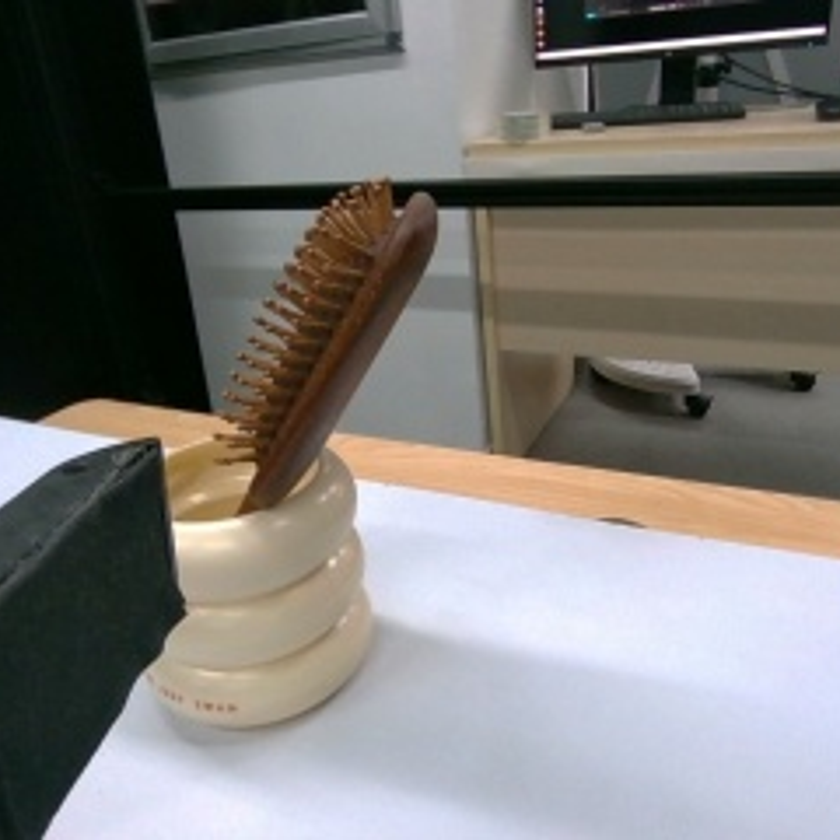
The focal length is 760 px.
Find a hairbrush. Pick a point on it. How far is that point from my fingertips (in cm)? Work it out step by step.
Where the fingertips would meet: at (509, 463), depth ~ 11.2 cm
Hairbrush: at (351, 274), depth ~ 24.8 cm
Forward = object depth - fingertip depth = 24.8 - 11.2 = 13.6 cm
Right of the fingertips ~ -4.1 cm
Down from the fingertips ~ -5.3 cm
Distance = sqrt(forward**2 + right**2 + down**2) = sqrt(13.6**2 + (-4.1)**2 + (-5.3)**2) = 15.2 cm
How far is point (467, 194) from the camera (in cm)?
116.4
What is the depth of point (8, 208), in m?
1.484
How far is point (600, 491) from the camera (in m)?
0.512
